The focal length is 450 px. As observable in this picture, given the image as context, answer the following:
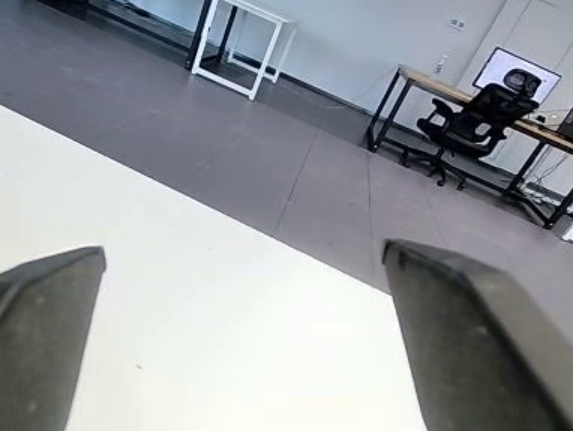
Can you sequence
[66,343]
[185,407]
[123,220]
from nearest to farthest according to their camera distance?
[66,343] → [185,407] → [123,220]

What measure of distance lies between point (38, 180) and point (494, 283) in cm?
35.5

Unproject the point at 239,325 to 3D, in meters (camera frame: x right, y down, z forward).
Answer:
(-0.031, 0.071, 0.298)

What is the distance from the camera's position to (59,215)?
1.052ft

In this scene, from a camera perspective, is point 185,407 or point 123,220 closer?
point 185,407

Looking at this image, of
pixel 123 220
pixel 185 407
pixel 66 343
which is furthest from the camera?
pixel 123 220

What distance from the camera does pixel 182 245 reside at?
1.136 feet

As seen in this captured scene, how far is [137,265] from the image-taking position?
31.1cm

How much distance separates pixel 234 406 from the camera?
245 mm

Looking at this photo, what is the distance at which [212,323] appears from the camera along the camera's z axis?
29.1 cm

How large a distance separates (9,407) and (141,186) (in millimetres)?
342

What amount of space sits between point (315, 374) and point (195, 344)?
0.08 meters

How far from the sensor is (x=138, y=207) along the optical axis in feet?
1.19

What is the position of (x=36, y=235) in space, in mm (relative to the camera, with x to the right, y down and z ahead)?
(-167, 13, 297)

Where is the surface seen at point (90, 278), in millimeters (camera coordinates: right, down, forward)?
(-40, 13, 91)

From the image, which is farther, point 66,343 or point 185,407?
point 185,407

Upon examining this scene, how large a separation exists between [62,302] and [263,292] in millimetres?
259

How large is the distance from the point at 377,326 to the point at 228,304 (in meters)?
0.12

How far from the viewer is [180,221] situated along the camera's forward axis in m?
0.37

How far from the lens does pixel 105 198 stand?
1.170 ft

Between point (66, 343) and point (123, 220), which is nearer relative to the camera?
point (66, 343)

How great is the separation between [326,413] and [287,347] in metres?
0.05

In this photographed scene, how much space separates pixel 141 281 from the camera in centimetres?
30.0
